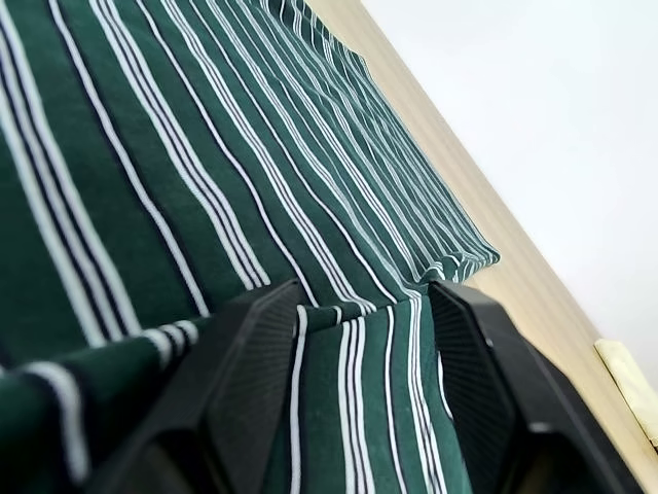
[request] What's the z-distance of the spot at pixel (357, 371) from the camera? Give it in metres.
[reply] It's roughly 0.126 m from the lens.
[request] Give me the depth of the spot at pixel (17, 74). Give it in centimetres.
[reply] 9.9 cm.
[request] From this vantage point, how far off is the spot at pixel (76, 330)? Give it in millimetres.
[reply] Around 81 mm.
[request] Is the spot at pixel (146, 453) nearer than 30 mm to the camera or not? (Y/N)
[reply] N
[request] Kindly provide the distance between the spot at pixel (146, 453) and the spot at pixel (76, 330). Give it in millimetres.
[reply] Around 50 mm.
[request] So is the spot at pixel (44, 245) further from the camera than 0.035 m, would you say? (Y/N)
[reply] Y
